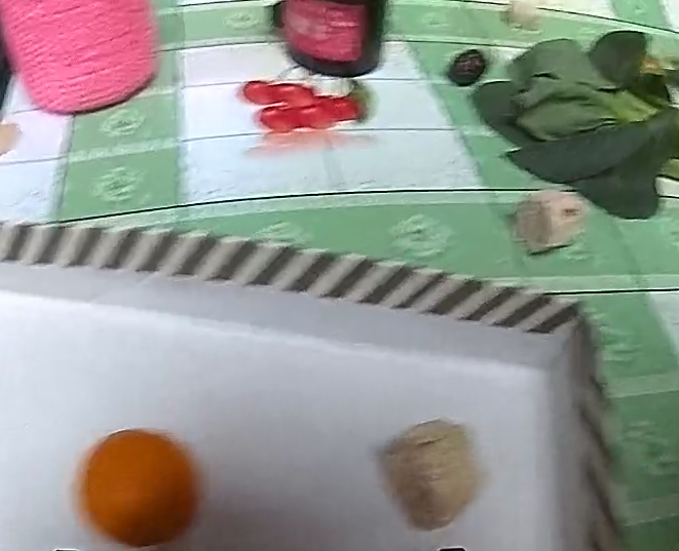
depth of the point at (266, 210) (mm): 268
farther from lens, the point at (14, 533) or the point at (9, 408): point at (9, 408)
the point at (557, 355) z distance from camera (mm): 215
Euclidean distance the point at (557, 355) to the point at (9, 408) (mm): 190
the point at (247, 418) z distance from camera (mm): 197
